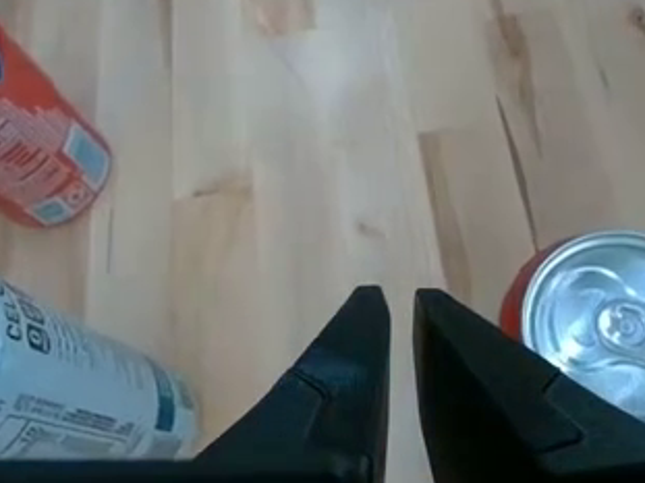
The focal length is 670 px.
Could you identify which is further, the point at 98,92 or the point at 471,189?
the point at 98,92

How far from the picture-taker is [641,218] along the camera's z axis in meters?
0.305

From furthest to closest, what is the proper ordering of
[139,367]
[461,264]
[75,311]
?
[75,311], [461,264], [139,367]

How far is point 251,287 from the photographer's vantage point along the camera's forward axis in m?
0.330

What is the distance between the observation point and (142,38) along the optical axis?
0.405m

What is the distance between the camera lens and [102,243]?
1.167 feet

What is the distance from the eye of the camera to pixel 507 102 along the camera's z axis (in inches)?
13.44

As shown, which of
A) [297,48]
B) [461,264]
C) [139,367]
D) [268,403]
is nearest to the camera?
[268,403]

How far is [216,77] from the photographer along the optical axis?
1.255ft

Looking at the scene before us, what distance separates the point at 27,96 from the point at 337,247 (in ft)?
0.505

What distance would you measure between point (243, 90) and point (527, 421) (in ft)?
1.095

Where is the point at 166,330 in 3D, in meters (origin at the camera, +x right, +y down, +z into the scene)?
(-0.074, 0.043, 0.331)

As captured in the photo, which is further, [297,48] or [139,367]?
[297,48]

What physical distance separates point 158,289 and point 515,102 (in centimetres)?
20.4

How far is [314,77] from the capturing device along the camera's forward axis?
370mm

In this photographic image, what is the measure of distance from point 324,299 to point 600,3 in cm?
21.9

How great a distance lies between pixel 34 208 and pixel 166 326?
8.8cm

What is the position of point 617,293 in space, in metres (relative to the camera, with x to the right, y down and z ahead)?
(0.078, 0.014, 0.177)

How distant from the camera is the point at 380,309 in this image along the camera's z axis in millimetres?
95

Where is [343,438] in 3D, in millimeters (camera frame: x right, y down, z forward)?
(2, 18, 62)

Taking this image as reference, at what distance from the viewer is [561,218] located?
1.027 ft

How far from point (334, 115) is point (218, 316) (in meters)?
0.121

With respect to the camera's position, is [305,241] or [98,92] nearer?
[305,241]
